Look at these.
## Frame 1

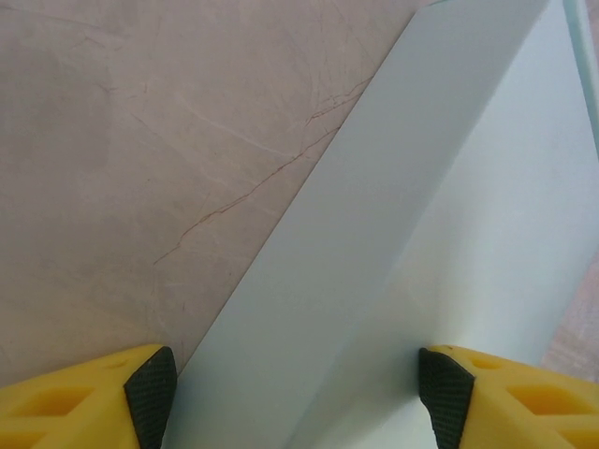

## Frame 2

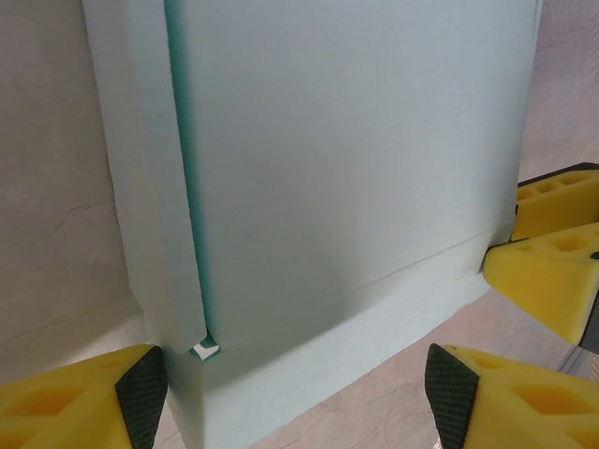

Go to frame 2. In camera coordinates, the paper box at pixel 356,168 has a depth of four inches.
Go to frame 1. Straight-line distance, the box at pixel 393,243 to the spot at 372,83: two inches.
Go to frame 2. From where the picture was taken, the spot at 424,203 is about four inches away.
